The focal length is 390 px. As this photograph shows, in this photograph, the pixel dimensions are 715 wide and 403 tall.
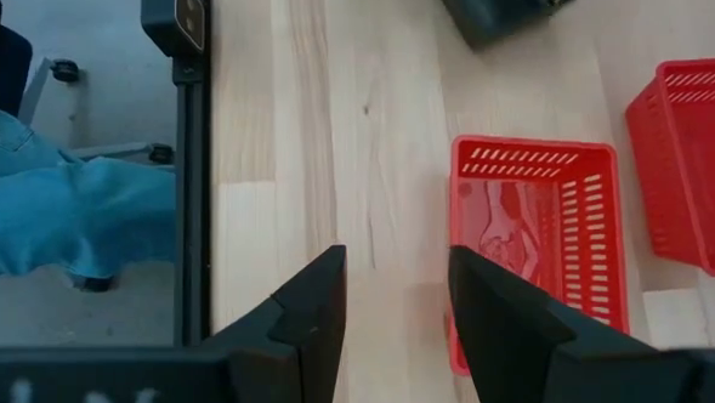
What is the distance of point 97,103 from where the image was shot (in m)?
1.101

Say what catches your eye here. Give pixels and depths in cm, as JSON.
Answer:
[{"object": "red basket", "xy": [532, 239], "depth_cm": 30.8}]

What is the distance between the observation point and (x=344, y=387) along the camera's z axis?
291 mm

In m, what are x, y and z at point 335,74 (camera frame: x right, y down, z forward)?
(-0.018, -0.106, 0.327)

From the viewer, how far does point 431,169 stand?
31.6cm

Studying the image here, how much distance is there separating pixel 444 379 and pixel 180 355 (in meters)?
0.294

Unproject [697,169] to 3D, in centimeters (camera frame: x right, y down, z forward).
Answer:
(28.2, -2.7, 31.8)

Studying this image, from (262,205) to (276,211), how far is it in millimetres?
12

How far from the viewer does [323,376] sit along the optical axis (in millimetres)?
71

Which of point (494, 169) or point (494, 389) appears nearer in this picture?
point (494, 389)

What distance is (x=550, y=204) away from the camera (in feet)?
1.027

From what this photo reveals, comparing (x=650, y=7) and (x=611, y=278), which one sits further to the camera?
(x=650, y=7)

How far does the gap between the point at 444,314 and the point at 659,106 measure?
21.8cm

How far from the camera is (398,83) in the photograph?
0.327 m

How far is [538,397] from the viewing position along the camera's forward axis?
0.063 metres

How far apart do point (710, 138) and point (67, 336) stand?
135.6cm

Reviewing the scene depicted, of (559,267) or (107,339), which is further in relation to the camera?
(107,339)

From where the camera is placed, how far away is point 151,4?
269mm
